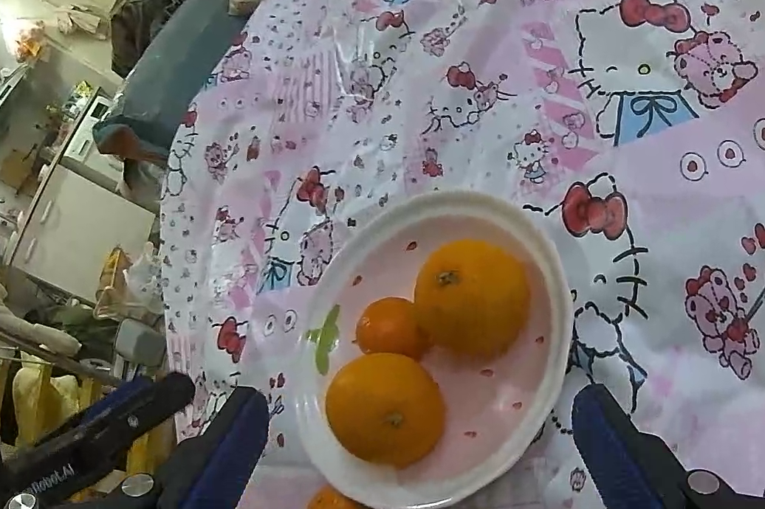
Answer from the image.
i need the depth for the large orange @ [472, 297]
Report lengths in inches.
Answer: 8.8 in
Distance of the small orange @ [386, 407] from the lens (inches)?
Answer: 8.7 in
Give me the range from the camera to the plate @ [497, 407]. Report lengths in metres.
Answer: 0.237 m
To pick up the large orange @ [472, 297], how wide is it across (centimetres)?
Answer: 6.1 cm
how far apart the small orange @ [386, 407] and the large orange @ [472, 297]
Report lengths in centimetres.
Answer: 7.0 cm
